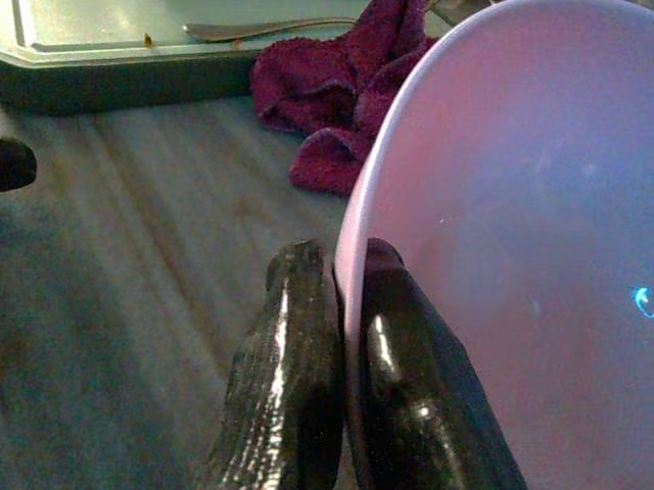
Question: How far is the surface at 543,213 from where the picture was taken? Measure in inches.
Answer: roughly 5.5 inches

Question: If you measured straight from the surface at 515,302 to the lavender bowl at 512,255 with a ruler, what would you get? Measure in inches.
Answer: roughly 0.6 inches

Question: the depth at the lavender bowl at 512,255? Measure in inches.
Answer: roughly 5.4 inches

Question: Estimate depth: the surface at 174,129. Measure in inches.
Answer: roughly 7.7 inches

Question: the depth at the surface at 515,302? Measure in inches.
Answer: roughly 5.4 inches

Question: I'm trying to figure out how much farther back the surface at 553,135 is than the surface at 377,456. Any idea? Measure in inches.
Answer: roughly 2.7 inches

